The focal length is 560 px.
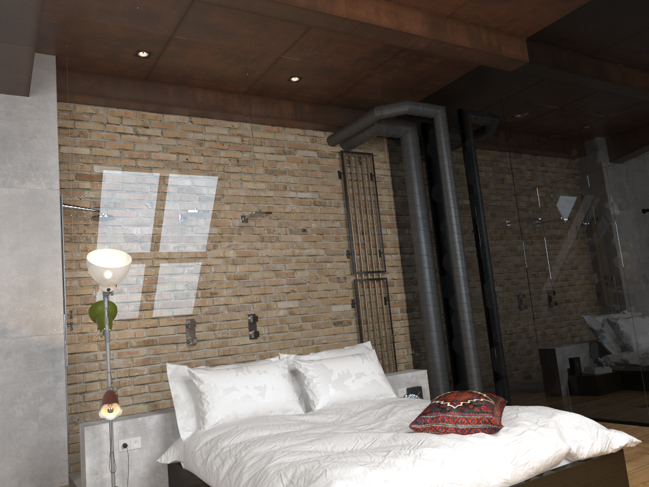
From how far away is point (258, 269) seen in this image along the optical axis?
14.8ft

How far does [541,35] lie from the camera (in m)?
4.98

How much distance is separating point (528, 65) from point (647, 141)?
136cm

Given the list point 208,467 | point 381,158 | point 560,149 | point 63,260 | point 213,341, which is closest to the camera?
point 208,467

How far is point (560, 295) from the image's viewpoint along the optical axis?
4841 millimetres

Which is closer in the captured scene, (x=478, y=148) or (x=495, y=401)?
(x=495, y=401)

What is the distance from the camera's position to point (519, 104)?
519 centimetres

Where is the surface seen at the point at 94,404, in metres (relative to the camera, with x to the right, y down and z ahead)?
(-1.53, 1.07, 3.74)

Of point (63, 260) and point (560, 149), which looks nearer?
point (63, 260)

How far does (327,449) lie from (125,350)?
72.9 inches

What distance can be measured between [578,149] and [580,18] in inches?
42.6

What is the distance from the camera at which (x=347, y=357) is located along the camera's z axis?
4.24 metres

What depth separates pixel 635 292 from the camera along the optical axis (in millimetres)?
4288

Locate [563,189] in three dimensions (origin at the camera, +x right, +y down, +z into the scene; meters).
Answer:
(2.04, -0.46, 4.81)

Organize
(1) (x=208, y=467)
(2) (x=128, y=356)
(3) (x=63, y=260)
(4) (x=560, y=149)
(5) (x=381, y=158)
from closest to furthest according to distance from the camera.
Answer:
(1) (x=208, y=467), (2) (x=128, y=356), (3) (x=63, y=260), (4) (x=560, y=149), (5) (x=381, y=158)

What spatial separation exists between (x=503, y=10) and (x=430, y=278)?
267 cm

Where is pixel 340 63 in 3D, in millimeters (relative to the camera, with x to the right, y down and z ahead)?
(151, -1679, 5252)

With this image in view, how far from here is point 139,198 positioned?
4.13 meters

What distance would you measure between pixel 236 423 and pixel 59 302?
72.8 inches

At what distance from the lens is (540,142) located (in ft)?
16.4

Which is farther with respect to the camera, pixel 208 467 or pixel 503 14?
pixel 503 14

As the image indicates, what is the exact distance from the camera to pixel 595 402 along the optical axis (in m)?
4.57

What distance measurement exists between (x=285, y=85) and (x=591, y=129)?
8.51 feet
